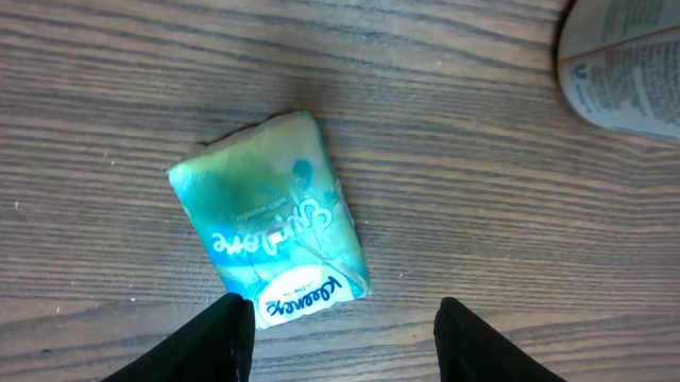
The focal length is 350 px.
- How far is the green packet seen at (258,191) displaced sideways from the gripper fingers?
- Left: 0.027m.
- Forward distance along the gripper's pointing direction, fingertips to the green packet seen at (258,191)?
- 0.033m.
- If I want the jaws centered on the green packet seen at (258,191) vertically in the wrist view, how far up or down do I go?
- Up: 0.022m.
